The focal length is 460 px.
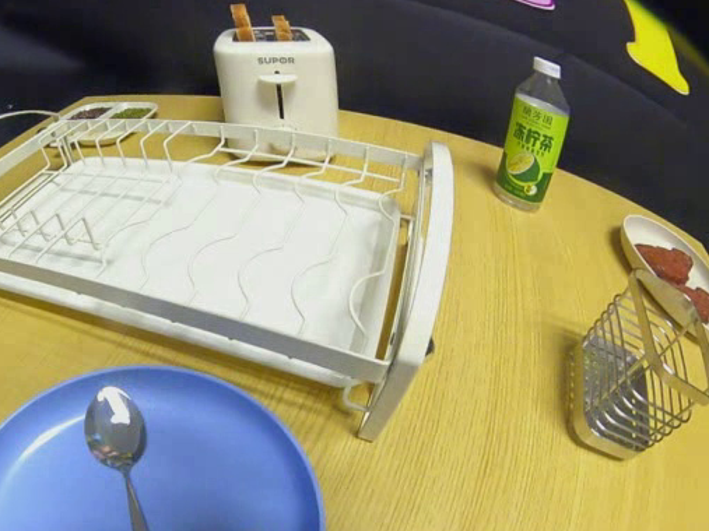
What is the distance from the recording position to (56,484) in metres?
0.164

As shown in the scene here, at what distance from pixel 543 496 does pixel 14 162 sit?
0.521 metres

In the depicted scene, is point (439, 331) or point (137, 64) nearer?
point (439, 331)

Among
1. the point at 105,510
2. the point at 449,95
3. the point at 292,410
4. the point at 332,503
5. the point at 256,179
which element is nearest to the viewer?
the point at 105,510

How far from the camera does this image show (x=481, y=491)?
224 millimetres

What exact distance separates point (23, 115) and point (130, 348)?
83.5 cm

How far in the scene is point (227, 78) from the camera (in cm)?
40.4

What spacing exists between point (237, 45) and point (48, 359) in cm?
36.4

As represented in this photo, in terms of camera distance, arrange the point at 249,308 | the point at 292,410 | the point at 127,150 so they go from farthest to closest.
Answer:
the point at 127,150, the point at 249,308, the point at 292,410

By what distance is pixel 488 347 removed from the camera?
1.038 ft

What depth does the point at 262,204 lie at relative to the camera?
0.397m

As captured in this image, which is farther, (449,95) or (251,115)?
(449,95)

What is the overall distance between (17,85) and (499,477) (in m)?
1.016

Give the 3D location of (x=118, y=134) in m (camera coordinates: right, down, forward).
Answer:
(-0.266, -0.201, 0.498)

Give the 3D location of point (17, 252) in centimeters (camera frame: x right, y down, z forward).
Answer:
(-27.6, -2.8, 31.3)

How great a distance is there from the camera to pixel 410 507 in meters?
0.208

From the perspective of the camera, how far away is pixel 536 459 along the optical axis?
247 millimetres

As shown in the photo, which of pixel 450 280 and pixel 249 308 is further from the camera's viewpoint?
pixel 450 280

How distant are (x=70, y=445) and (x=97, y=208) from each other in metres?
0.271

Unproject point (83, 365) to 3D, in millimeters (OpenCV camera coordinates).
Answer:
(-166, 68, 239)

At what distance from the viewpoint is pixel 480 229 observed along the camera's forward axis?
0.439m

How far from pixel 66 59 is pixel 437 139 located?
65.4cm

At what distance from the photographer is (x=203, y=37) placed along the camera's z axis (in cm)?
64.2
